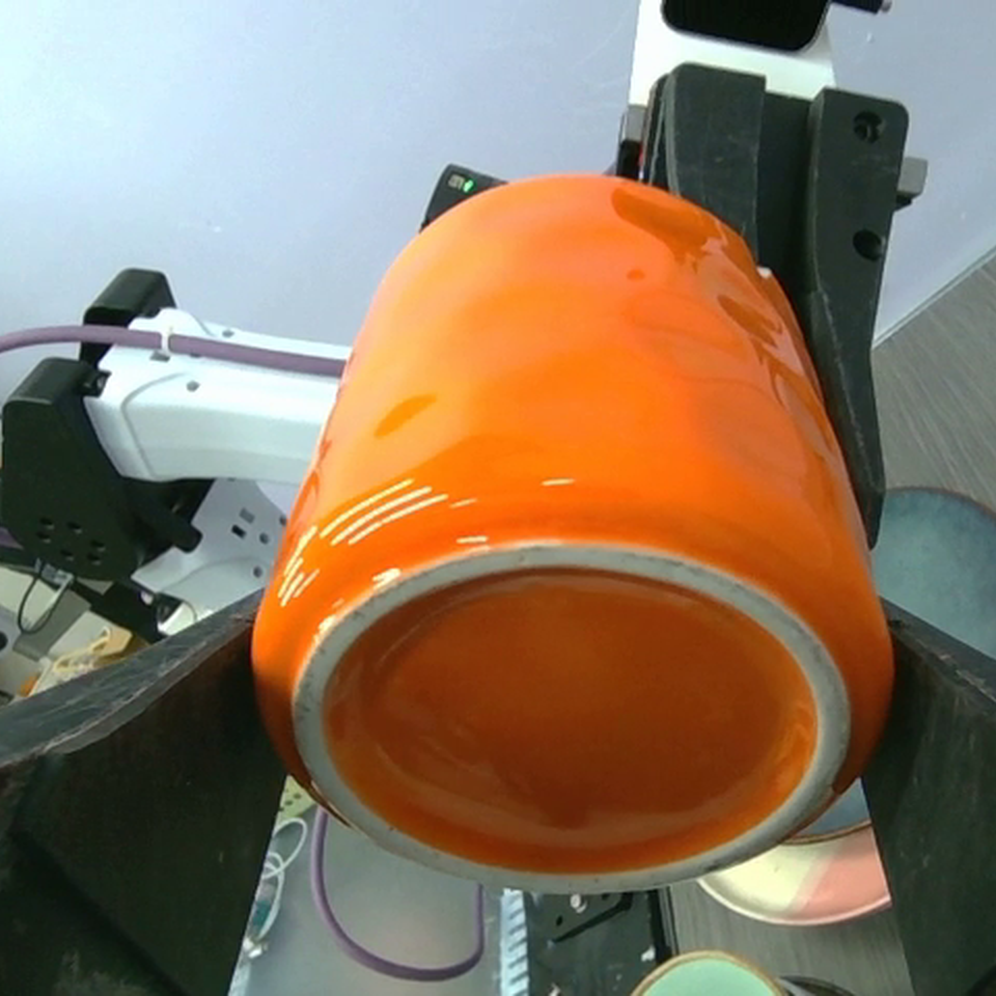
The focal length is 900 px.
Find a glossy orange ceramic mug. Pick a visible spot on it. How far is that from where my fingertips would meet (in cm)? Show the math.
Where the fingertips would meet: at (571, 602), depth: about 14.9 cm
Glossy orange ceramic mug: at (575, 638), depth: about 10.1 cm
Forward = object depth - fingertip depth = 10.1 - 14.9 = -4.8 cm
Right of the fingertips: about 0.1 cm
Down from the fingertips: about -0.1 cm
Straight-line distance = sqrt(forward^2 + right^2 + down^2) = sqrt((-4.8)^2 + 0.1^2 + (-0.1)^2) = 4.8 cm
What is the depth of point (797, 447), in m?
0.108
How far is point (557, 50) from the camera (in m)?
0.637
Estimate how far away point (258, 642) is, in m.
0.103
